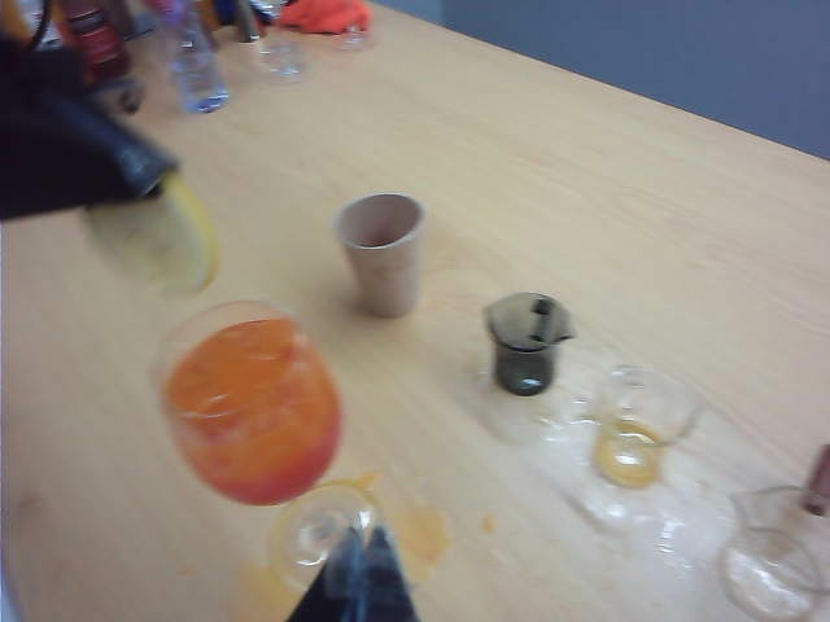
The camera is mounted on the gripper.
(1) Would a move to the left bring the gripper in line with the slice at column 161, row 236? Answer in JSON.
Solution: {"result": true}
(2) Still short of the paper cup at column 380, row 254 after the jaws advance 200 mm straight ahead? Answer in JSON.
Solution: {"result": true}
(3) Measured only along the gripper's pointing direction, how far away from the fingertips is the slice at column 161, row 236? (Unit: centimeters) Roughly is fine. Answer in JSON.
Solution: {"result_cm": 16}
